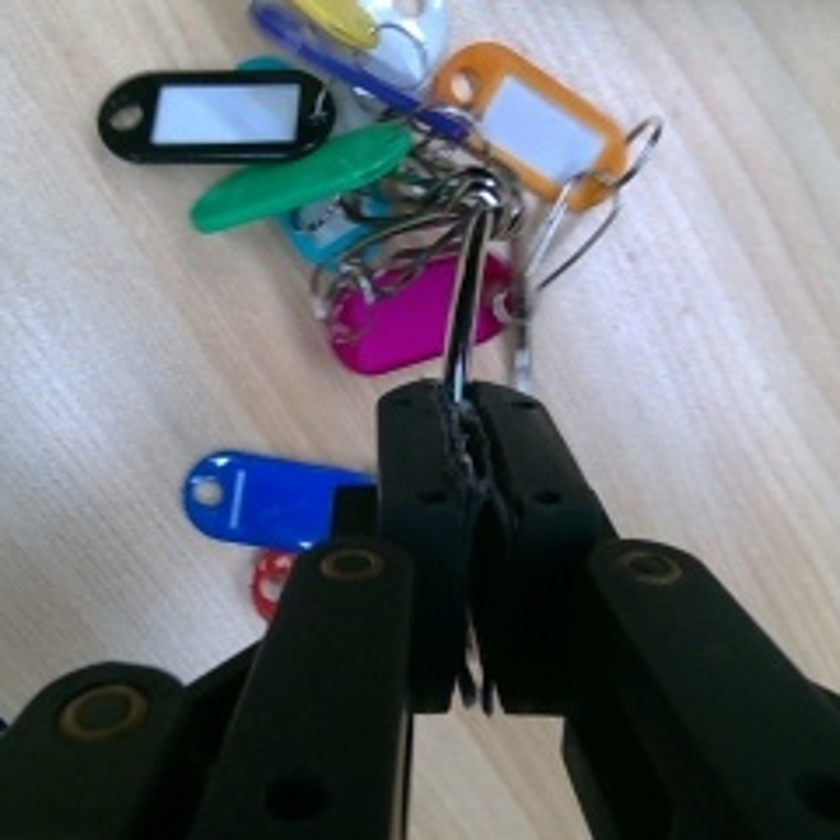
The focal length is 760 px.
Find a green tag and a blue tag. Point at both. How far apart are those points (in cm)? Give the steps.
Green tag: pixel (271, 187), depth ≈ 15.7 cm
Blue tag: pixel (253, 498), depth ≈ 17.9 cm
Offset across the image ≈ 6.7 cm
Depth offset = 17.9 − 15.7 = 2.2 cm
Distance = √(offset across the image² + depth offset²) = √(6.7² + 2.2²) = 7.1 cm
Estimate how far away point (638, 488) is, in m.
0.201
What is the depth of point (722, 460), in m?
0.203
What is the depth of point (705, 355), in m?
0.194
